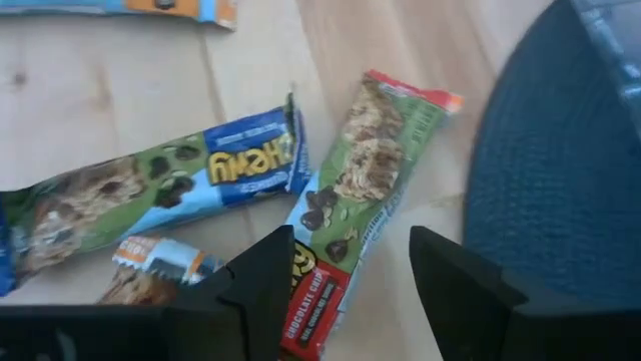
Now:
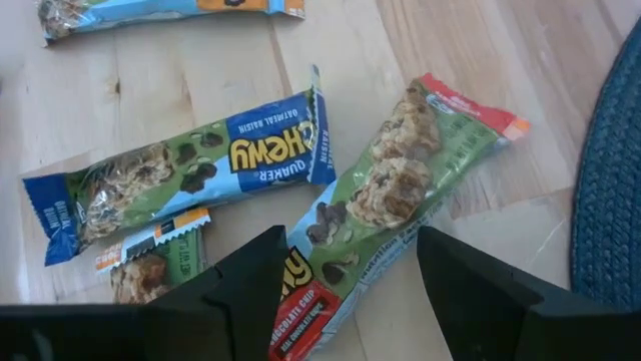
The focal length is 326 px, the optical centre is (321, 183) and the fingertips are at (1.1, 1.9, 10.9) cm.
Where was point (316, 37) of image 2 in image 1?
[245, 47]
